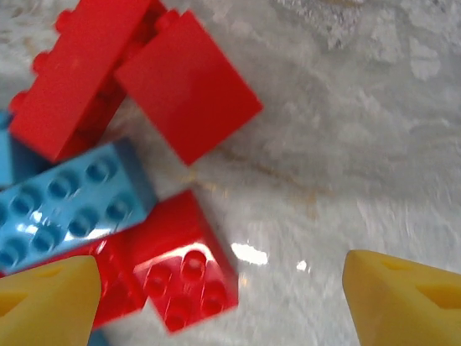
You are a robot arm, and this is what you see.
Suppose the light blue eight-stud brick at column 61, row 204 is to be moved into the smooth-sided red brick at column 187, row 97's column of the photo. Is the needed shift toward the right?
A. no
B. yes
B.
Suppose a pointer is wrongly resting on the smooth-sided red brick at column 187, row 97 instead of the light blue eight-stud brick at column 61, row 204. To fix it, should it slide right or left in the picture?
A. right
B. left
B.
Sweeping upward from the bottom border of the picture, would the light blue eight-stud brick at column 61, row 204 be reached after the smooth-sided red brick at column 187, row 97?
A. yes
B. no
B.
